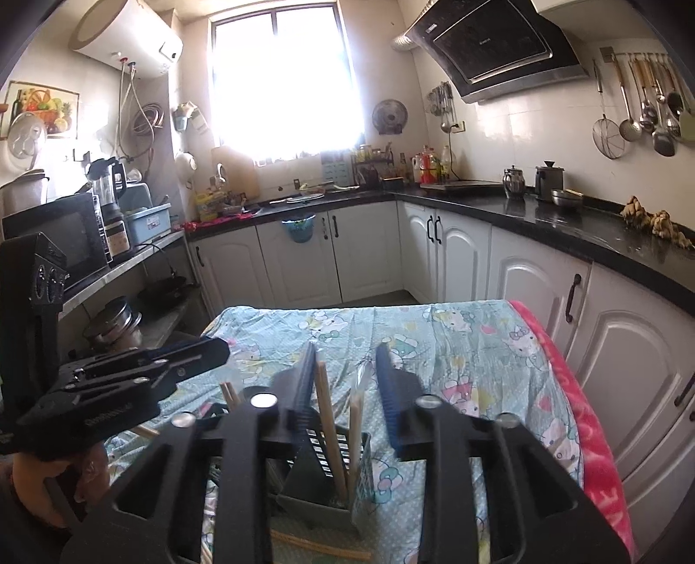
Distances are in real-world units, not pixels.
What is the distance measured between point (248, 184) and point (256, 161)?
211mm

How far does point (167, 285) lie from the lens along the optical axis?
126.0 centimetres

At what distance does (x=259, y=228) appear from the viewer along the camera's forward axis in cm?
141.6

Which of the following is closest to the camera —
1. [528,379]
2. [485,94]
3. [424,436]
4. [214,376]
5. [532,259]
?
[424,436]

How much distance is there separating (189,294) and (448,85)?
214.9cm

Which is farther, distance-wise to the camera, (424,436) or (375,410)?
(375,410)

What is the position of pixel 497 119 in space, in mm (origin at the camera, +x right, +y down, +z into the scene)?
(852, -930, 1098)

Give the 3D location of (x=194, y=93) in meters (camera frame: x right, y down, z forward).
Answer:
(-1.175, -1.499, 1.421)

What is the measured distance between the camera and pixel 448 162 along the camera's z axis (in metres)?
1.589

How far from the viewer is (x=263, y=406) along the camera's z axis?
7.4cm

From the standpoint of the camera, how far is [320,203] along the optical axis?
4.738 feet

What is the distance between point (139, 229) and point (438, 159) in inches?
78.02

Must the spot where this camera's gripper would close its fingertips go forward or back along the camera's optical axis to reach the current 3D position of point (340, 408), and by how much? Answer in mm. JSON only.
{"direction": "forward", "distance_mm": 237}

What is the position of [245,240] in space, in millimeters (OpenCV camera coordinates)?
(-565, -252, 1425)

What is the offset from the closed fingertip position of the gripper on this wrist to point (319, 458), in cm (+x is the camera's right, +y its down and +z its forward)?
(-2.7, 14.2, 10.1)

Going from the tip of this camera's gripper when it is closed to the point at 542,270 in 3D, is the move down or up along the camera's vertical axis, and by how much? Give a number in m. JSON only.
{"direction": "up", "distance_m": 0.075}

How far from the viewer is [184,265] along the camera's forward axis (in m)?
1.391

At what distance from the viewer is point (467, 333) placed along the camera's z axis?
470 millimetres

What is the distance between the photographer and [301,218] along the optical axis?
1.432 m

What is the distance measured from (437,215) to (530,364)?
876mm

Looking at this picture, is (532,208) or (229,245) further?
(229,245)

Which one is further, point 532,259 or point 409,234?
point 409,234

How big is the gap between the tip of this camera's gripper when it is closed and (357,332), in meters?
0.424

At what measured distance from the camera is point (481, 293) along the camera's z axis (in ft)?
2.916

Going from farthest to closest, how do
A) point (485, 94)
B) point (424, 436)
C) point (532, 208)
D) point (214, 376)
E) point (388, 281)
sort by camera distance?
1. point (388, 281)
2. point (485, 94)
3. point (532, 208)
4. point (214, 376)
5. point (424, 436)

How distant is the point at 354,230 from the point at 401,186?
1.700 feet

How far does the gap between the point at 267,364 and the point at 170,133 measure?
1.740 metres
